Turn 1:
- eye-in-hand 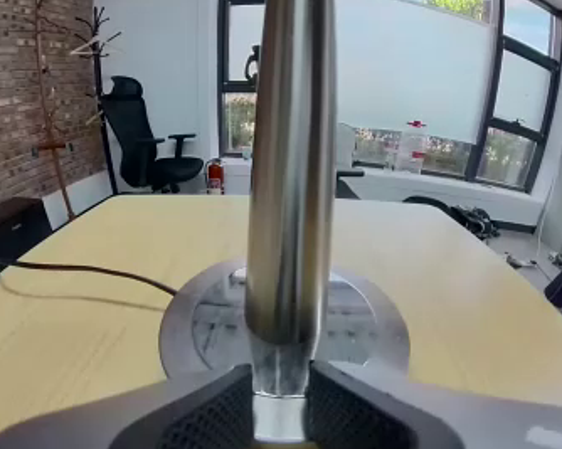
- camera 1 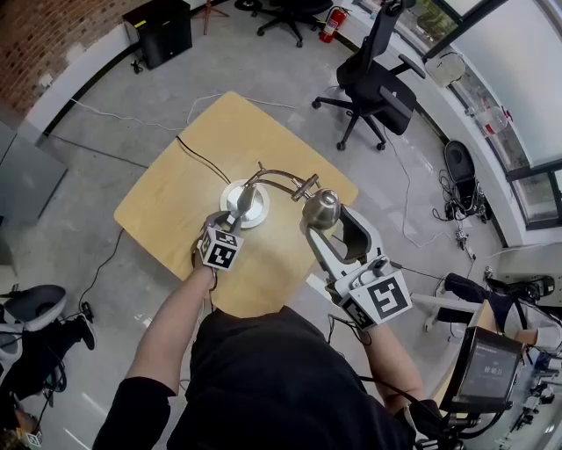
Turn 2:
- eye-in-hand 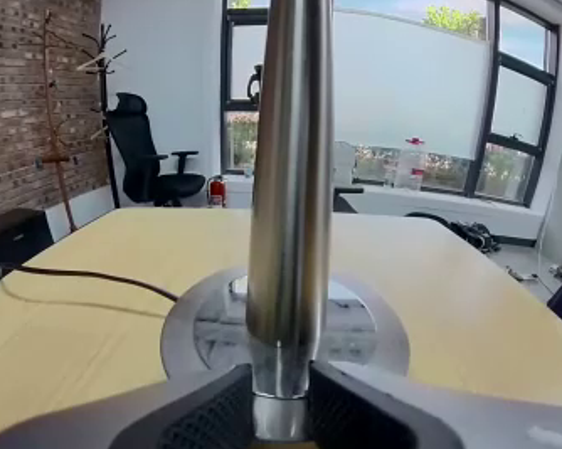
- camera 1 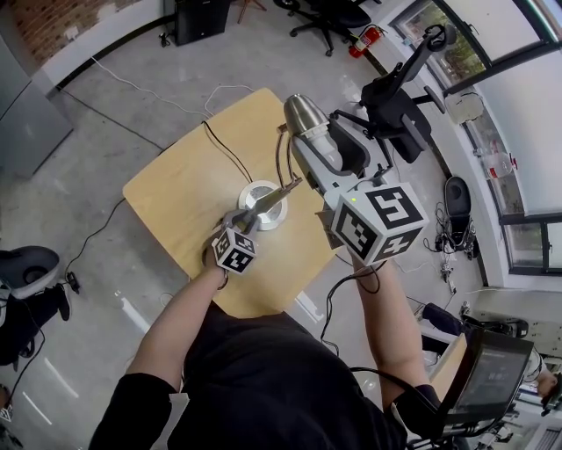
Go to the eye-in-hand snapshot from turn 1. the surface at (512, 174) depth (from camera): 2.36 metres
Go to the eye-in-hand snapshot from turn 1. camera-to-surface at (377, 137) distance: 2.34 metres
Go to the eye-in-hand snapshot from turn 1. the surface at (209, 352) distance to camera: 0.12 metres
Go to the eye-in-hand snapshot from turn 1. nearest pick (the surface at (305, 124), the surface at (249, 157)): the surface at (305, 124)
